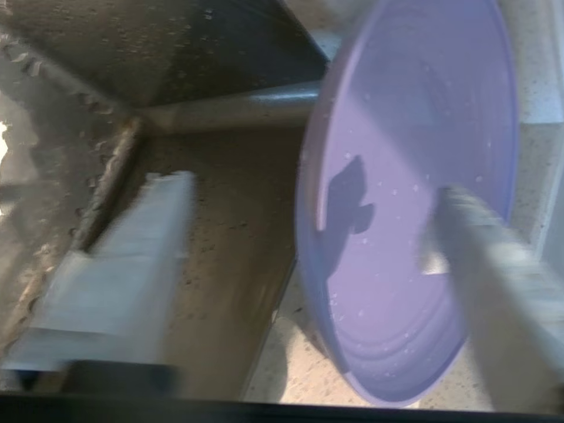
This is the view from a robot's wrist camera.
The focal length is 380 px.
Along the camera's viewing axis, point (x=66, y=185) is 311 mm out.
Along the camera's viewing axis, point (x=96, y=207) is 326 mm out.
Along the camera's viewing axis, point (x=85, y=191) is 322 mm out.
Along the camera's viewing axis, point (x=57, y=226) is 309 mm out.
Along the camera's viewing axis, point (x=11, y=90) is 279 mm out.
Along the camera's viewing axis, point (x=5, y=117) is 277 mm out.
